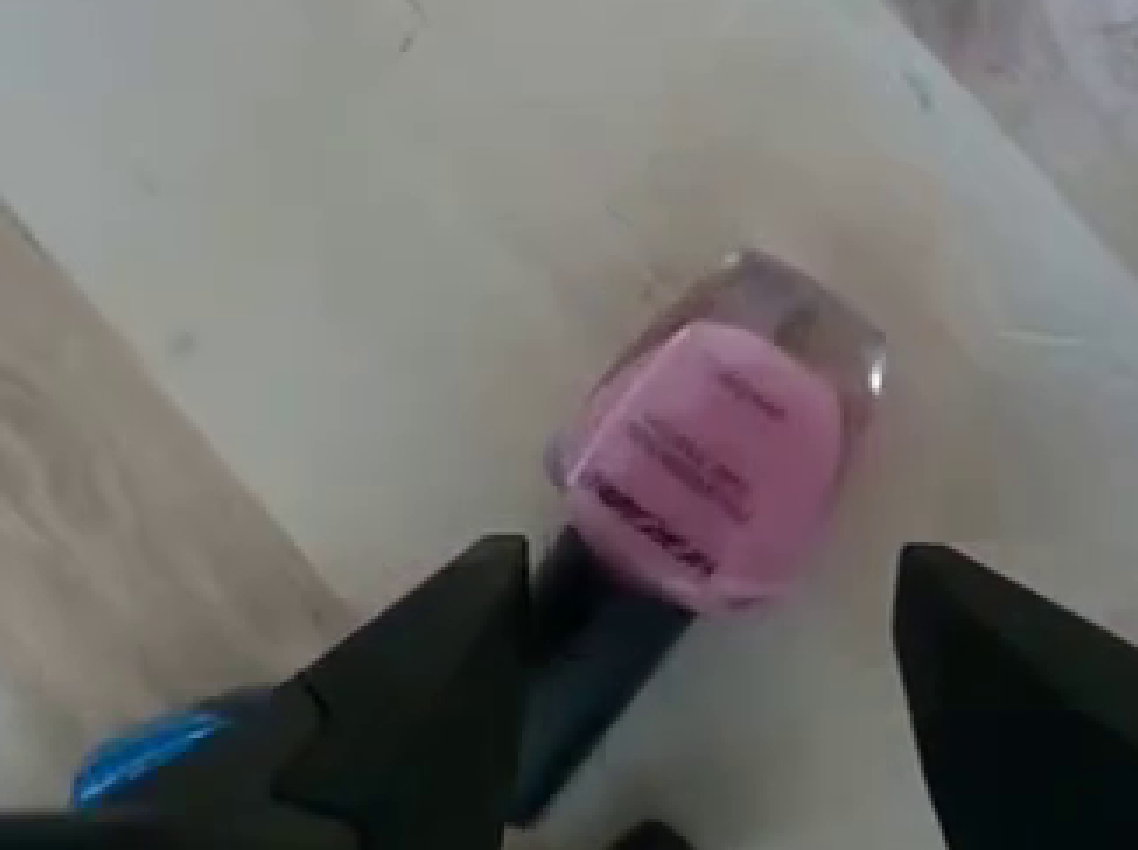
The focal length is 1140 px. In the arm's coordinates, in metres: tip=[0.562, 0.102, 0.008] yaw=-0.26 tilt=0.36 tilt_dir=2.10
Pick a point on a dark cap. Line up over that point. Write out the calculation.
Dark cap: pixel (590, 655)
Spot straight below the gripper: (719, 585)
Gap right in the image ≈ -0.014 m
Gap up in the image ≈ -0.010 m
Image right, in the arm's axes = (cos(yaw), sin(yaw)) = (cos(-0.26), sin(-0.26)) = (0.966, -0.257)
Image up, in the arm's axes = (-sin(yaw), cos(yaw)) = (0.257, 0.966)
Move = gap right * image right + gap up * image up = -0.014 * (0.966, -0.257) + (-0.010) * (0.257, 0.966) = (-0.016, -0.006) m
New position = tip + move = (0.562, 0.102) + (-0.016, -0.006) = (0.546, 0.096) m
Length of the move = sqrt((-0.016)^2 + (-0.006)^2) = 0.017 m
Lined up before the move (within 0.02 m)? 0.017 < 0.02, so yes
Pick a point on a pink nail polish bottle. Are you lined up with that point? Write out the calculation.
Pink nail polish bottle: pixel (709, 452)
Spot straight below the gripper: (719, 585)
Gap right in the image ≈ 0.000 m
Gap up in the image ≈ 0.013 m
Image right, in the arm's axes = (cos(yaw), sin(yaw)) = (cos(-0.26), sin(-0.26)) = (0.966, -0.257)
Image up, in the arm's axes = (-sin(yaw), cos(yaw)) = (0.257, 0.966)
Move = gap right * image right + gap up * image up = 0.000 * (0.966, -0.257) + 0.013 * (0.257, 0.966) = (0.003, 0.013) m
New position = tip + move = (0.562, 0.102) + (0.003, 0.013) = (0.565, 0.115) m
Length of the move = sqrt(0.003^2 + 0.013^2) = 0.013 m
Lined up (within 0.02 m)? 0.013 < 0.02, so yes
